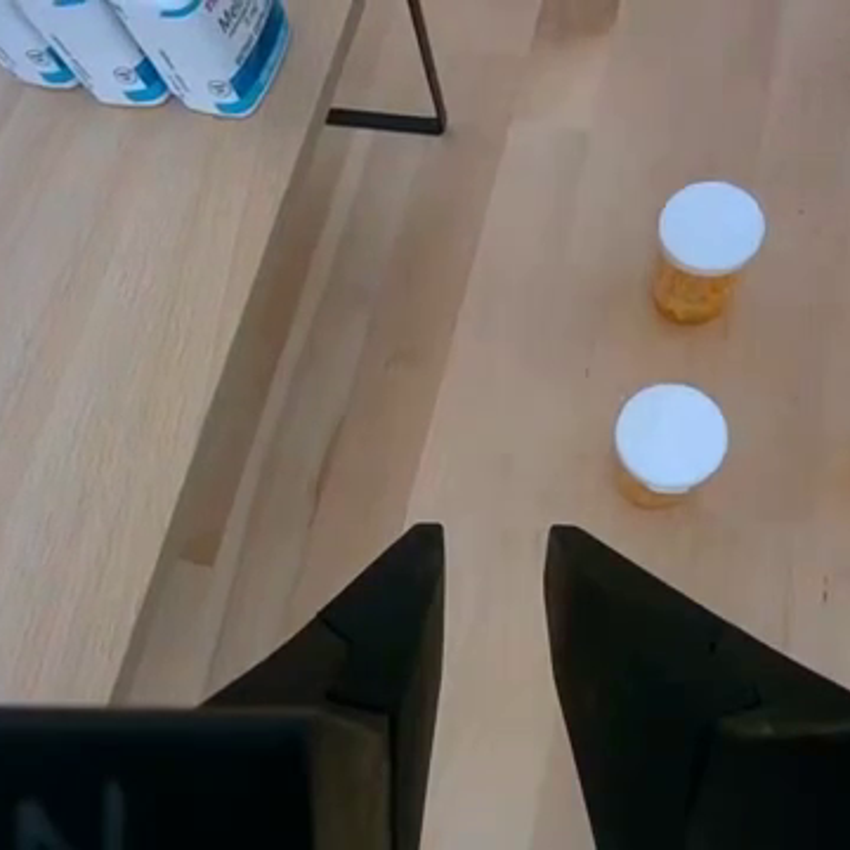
Q1. Which side of the blocky white bottle located at (107, 67) would you tap to send it away from the middle of the picture, right or left?
[a] left
[b] right
A1. [b] right

Q2. Is there more horizontal room between the blocky white bottle located at (107, 67) and the left edge of the photo than between it and the right edge?
[a] no
[b] yes
A2. [a] no

Q3. After turning the picture upside down, would the blocky white bottle located at (107, 67) end up nearer the bottom edge than the white cap located at (669, 428)?
[a] no
[b] yes
A3. [b] yes

